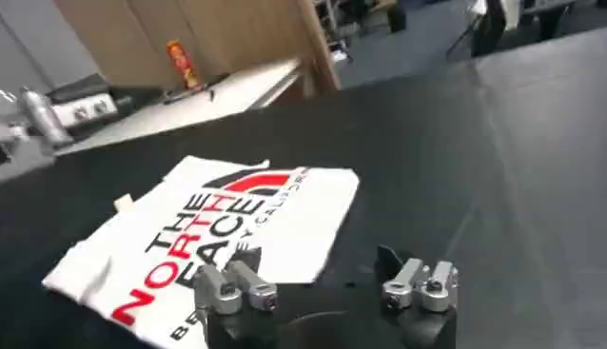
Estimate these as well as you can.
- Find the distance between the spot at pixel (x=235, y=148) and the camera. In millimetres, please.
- Depth: 548 millimetres.
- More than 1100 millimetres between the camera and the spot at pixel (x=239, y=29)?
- Yes.
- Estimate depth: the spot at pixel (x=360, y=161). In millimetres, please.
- I'd say 363 millimetres.
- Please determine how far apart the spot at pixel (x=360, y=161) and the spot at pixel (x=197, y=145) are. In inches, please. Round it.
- Approximately 16 inches.
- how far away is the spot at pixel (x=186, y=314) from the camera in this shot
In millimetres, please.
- About 242 millimetres.
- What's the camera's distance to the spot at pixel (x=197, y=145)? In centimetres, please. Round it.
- 64 centimetres, roughly.
